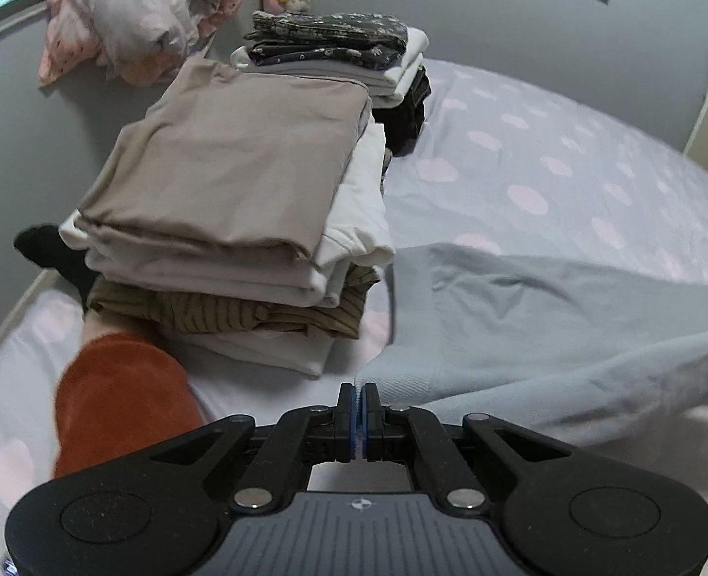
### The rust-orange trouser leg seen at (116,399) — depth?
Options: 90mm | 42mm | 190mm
190mm

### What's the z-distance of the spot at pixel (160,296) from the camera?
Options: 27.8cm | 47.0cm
27.8cm

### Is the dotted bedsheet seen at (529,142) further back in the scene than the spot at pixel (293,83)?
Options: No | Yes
Yes

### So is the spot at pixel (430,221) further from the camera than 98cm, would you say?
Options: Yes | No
No

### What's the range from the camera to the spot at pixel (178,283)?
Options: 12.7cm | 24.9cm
24.9cm

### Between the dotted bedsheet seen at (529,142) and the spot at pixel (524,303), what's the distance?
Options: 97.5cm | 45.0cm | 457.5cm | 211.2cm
45.0cm

